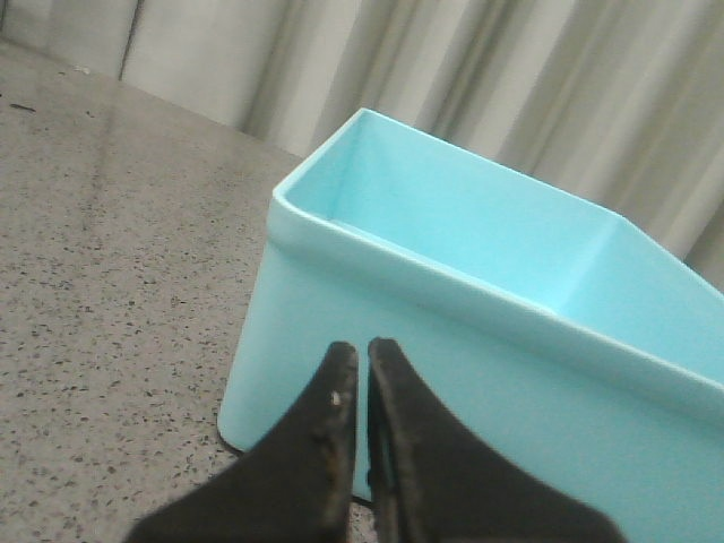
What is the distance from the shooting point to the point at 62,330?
0.775 feet

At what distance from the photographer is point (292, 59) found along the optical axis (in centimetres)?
63.8

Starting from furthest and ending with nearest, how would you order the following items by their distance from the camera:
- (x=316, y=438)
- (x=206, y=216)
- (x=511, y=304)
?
(x=206, y=216) > (x=511, y=304) > (x=316, y=438)

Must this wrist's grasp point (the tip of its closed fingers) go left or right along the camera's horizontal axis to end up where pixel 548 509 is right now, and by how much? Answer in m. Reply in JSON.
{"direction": "right", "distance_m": 0.018}

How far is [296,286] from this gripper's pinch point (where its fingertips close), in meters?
0.07

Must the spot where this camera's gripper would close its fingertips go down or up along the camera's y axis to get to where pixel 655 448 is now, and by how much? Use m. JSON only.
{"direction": "down", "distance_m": 0.033}

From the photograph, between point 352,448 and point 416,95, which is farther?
point 416,95

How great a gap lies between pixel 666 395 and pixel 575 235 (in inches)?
11.74

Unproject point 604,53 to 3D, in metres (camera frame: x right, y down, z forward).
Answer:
(0.247, -0.199, 0.575)

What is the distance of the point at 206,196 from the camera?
1.399 ft

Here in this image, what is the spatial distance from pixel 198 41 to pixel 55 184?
0.33 metres

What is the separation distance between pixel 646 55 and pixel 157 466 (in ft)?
2.00

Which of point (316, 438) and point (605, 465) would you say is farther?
point (605, 465)

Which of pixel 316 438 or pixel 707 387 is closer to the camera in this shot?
pixel 316 438

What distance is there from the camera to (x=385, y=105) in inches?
25.44

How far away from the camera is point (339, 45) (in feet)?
1.98

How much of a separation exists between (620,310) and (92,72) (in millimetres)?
556

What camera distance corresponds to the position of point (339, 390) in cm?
8.8

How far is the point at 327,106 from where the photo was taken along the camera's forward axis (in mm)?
632

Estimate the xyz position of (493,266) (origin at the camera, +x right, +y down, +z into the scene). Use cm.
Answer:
(11.2, 1.5, 47.6)

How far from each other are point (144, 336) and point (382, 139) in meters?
0.27

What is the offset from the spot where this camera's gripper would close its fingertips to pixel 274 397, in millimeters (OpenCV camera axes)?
(-31, 20, 81)

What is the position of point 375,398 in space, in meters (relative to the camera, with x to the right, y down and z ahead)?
(0.002, 0.025, 0.093)

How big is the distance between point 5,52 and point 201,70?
187 mm

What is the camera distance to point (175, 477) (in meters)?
0.19

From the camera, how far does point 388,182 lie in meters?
0.47

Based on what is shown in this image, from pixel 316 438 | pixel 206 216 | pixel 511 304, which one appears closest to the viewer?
pixel 316 438
